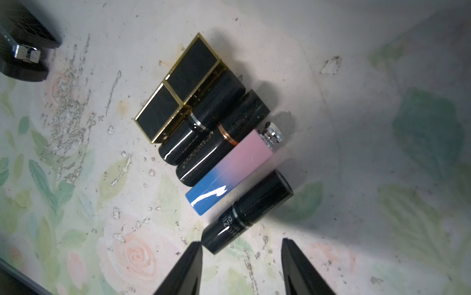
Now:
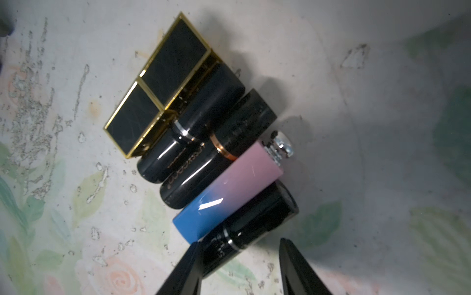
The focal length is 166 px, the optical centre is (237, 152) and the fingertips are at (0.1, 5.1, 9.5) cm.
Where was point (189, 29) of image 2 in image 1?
[204, 45]
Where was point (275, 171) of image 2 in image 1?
[268, 153]
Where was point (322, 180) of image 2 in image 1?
[307, 164]
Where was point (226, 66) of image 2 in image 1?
[231, 72]
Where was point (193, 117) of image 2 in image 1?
[205, 111]
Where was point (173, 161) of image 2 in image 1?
[187, 146]
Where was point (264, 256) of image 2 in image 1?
[260, 229]
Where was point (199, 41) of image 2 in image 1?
[211, 53]
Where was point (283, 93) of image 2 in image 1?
[276, 93]
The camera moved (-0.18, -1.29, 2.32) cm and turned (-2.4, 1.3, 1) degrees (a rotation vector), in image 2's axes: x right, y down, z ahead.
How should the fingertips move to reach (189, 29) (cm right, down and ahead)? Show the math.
In image 1: (204, 45)
Lens distortion: small
With the camera's turn undone = (204, 45) rotated by (2.4, -1.3, -1) degrees = (197, 35)
Disparity in x = 197 - 189 = 8 px, too small to triangulate
Estimated depth: about 7.6 cm
Right of the camera: about -2.2 cm
Down from the camera: about -5.3 cm
From the fingertips = (right, down, depth) - fingertips = (-2.2, -5.3, 7.6) - (0.1, 5.1, 9.5) = (-2.3, -10.4, -1.9) cm
Between the fingers? no
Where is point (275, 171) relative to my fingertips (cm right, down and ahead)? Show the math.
In image 1: (268, 153)
Lens distortion: small
With the camera's turn undone = (268, 153) rotated by (2.4, -1.3, -1) degrees = (264, 146)
Disparity in y = 146 - 171 = -25 px
Pixels from centre = 146 - 152 = -6 px
Depth = (focal length * move down - pixels from centre * move ahead) / disparity = (166 * (-1.29) - (-6) * 2.32) / (-25) = (-214.14 - (-13.92)) / (-25) = -200.22 / (-25) = 8.0 cm
Right of the camera = (x - centre x) * depth / focal length = (275 - 237) * 8.0 / 166 = 1.8 cm
Down from the camera = (y - centre y) * depth / focal length = (171 - 152) * 8.0 / 166 = 0.9 cm
From the fingertips = (right, down, depth) - fingertips = (1.8, 0.9, 8.0) - (0.1, 5.1, 9.5) = (1.7, -4.2, -1.5) cm
Between the fingers? no
